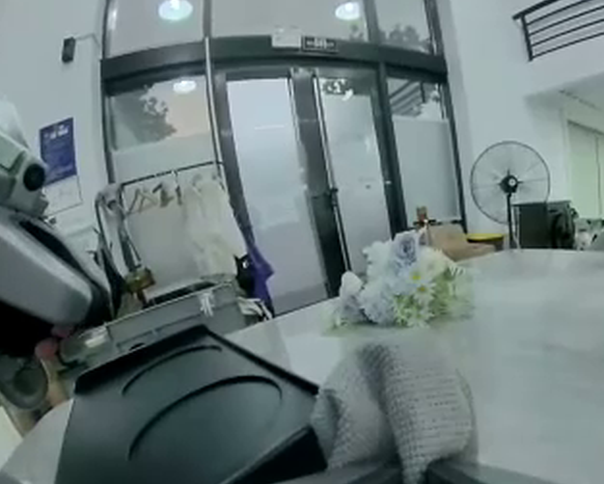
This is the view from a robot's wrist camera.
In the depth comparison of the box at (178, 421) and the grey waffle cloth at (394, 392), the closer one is the grey waffle cloth.
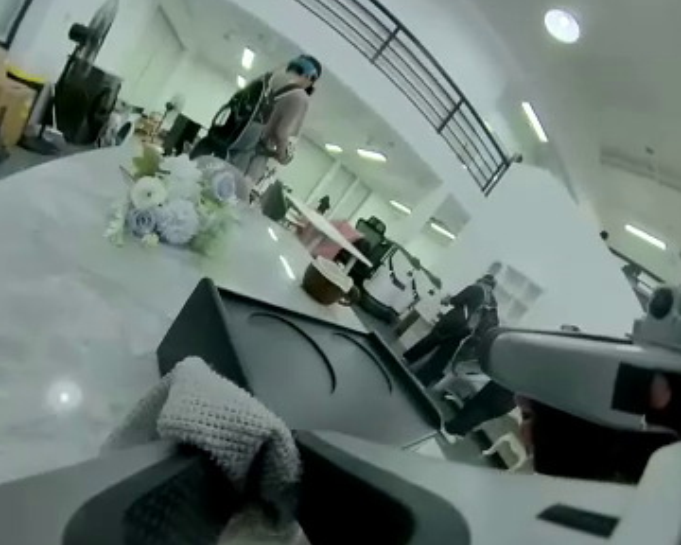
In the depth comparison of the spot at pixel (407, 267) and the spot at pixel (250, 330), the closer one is the spot at pixel (250, 330).
